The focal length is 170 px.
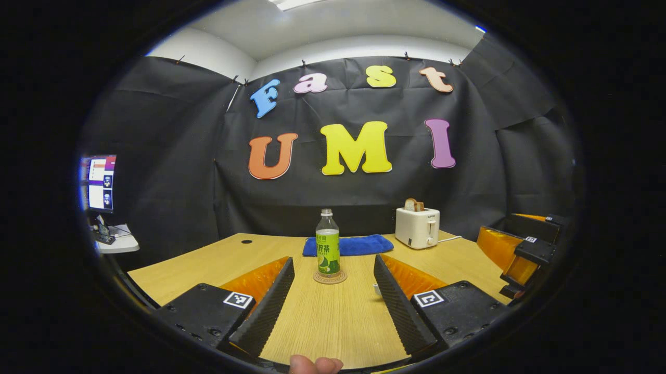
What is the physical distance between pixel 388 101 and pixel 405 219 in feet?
2.42

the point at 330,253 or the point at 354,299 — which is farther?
the point at 330,253

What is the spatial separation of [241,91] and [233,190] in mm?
955

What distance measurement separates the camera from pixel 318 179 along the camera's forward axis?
81.1cm

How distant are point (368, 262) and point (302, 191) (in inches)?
19.78

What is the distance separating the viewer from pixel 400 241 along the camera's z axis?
2.120ft

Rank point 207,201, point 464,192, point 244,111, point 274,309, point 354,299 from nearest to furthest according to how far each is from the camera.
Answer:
point 274,309 < point 354,299 < point 464,192 < point 207,201 < point 244,111

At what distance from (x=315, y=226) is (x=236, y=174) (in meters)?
0.57

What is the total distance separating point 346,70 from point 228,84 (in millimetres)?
943

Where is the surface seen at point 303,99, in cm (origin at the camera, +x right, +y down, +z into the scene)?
(-18.7, -65.1, 88.5)

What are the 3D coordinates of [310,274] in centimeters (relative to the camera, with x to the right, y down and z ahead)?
(-6.3, 26.1, 40.7)

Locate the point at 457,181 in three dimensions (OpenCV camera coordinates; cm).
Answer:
(63.9, -5.7, 68.1)

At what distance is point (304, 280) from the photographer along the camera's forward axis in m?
0.37

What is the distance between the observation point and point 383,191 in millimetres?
764

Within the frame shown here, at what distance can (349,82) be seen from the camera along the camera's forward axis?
829 millimetres

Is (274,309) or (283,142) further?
(283,142)

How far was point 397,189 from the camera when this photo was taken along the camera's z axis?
0.75 m

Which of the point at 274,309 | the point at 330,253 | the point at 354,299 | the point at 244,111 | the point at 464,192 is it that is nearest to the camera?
the point at 274,309

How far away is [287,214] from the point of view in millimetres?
815

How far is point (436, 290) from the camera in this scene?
0.220ft

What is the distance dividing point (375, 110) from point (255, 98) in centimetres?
89.1

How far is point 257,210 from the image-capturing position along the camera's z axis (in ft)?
2.75
